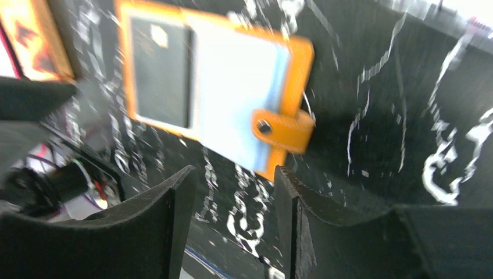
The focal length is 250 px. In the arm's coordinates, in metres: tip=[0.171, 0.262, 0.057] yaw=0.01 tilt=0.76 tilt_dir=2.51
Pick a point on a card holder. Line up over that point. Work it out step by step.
Card holder: at (247, 74)
Going straight down, the gripper lands at: (268, 147)
Offset right in the image ≈ -0.018 m
Offset up in the image ≈ 0.049 m
Image right, in the arm's axes = (cos(yaw), sin(yaw)) = (cos(0.01), sin(0.01)) = (1.000, 0.010)
Image up, in the arm's axes = (-sin(yaw), cos(yaw)) = (-0.010, 1.000)
Move = offset right × image right + offset up × image up = -0.018 × (1.000, 0.010) + 0.049 × (-0.010, 1.000) = (-0.018, 0.049) m
New position = tip + move = (0.171, 0.262) + (-0.018, 0.049) = (0.153, 0.311) m
Length of the move = √((-0.018)² + 0.049²) = 0.052 m
Lined up before the move (within 0.02 m)? 0.052 ≥ 0.02, so no
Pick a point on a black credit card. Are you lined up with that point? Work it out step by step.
Black credit card: at (161, 39)
Going straight down, the gripper lands at: (268, 147)
Offset right in the image ≈ -0.086 m
Offset up in the image ≈ 0.069 m
Image right, in the arm's axes = (cos(yaw), sin(yaw)) = (cos(0.01), sin(0.01)) = (1.000, 0.010)
Image up, in the arm's axes = (-sin(yaw), cos(yaw)) = (-0.010, 1.000)
Move = offset right × image right + offset up × image up = -0.086 × (1.000, 0.010) + 0.069 × (-0.010, 1.000) = (-0.087, 0.068) m
New position = tip + move = (0.171, 0.262) + (-0.087, 0.068) = (0.084, 0.330) m
Length of the move = √((-0.087)² + 0.068²) = 0.110 m
Lined up (within 0.02 m)? 0.110 ≥ 0.02, so no
